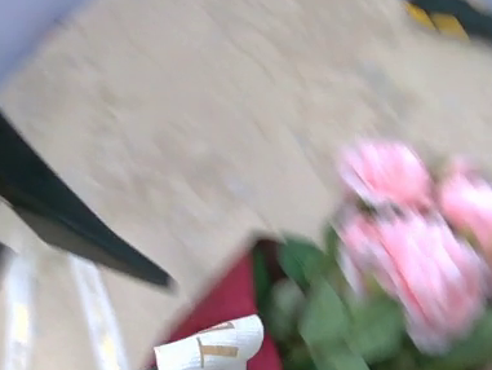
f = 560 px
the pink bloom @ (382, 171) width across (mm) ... 55
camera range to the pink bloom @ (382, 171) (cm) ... 36
